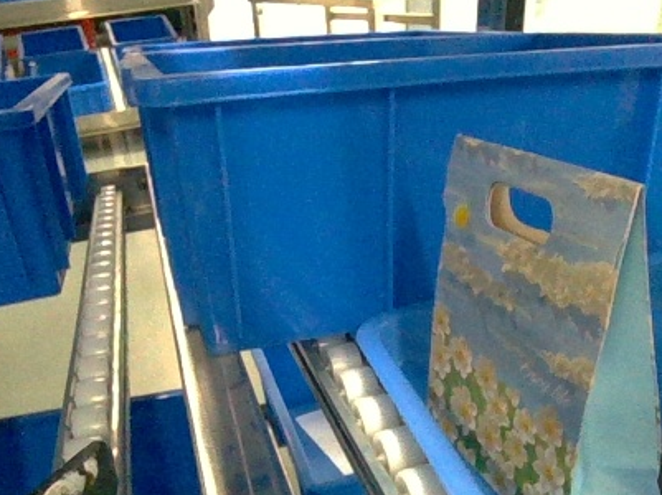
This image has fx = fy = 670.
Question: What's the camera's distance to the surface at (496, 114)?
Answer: About 412 mm.

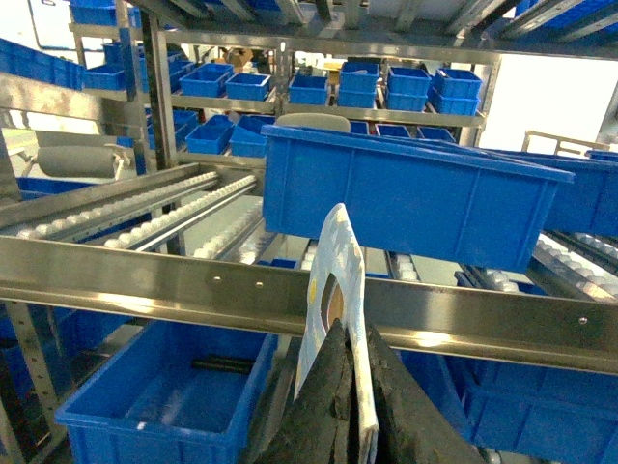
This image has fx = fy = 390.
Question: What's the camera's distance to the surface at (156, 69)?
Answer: About 1080 mm.

